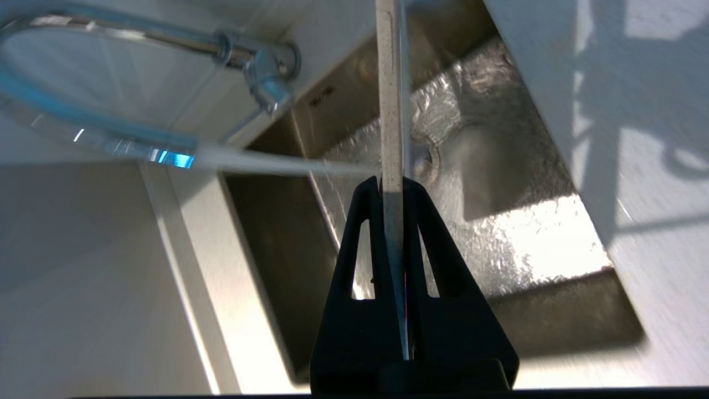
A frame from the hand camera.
Camera distance of the faucet seen at x=260, y=67? A rough figure will do. ~484 millimetres
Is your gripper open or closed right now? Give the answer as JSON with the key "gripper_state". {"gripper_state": "closed"}
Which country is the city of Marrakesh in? Marrakesh is in Morocco.
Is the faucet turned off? No, water is running.
Would you say the spot at pixel x=289, y=107 or the spot at pixel x=656, y=210 is farther from the camera? the spot at pixel x=289, y=107
Tell me the distance from the viewpoint to the spot at pixel x=199, y=201. A rough figure will do. ~755 millimetres
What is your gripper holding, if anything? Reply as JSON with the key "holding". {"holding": "a thin, flat greyish object seen edge-on"}
